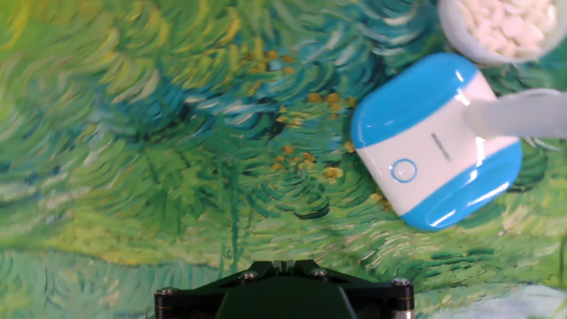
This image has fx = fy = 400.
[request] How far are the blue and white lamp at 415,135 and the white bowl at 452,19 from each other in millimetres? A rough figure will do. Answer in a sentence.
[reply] Measured point to point, the blue and white lamp at 415,135 and the white bowl at 452,19 are 123 millimeters apart.
